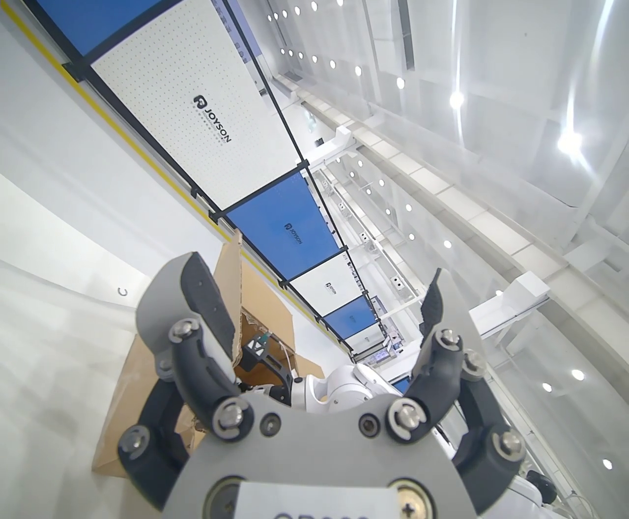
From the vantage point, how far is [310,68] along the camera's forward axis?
8.393 metres

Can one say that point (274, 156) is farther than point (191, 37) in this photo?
Yes

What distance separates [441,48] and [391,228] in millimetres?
4752

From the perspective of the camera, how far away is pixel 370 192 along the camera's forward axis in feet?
27.259

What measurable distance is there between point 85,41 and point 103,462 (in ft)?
7.808

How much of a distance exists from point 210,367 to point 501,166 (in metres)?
6.553

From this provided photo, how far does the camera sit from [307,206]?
108.92 inches

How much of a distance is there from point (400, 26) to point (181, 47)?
5.924 m

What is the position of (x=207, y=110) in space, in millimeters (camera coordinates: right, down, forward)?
(-931, -1216, 1859)

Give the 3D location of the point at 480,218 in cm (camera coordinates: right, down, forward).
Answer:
(383.4, -98.8, 553.9)

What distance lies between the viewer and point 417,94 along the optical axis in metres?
5.741

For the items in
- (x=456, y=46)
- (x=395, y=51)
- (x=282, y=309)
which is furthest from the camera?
(x=395, y=51)

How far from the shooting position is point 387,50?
18.229 feet

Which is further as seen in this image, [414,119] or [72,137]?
[414,119]

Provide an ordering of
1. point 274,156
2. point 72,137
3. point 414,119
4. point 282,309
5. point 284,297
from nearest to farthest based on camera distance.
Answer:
point 282,309 → point 72,137 → point 274,156 → point 284,297 → point 414,119

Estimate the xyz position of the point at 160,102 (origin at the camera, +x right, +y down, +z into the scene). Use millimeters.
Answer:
(-1241, -1209, 1724)

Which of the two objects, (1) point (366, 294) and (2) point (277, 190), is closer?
(2) point (277, 190)

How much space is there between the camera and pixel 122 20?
1333 mm

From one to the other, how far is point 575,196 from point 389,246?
4.572 metres

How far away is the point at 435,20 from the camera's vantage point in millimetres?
4322

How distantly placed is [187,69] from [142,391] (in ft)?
7.239

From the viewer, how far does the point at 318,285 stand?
378.4cm

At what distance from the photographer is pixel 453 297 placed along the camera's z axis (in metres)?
0.102
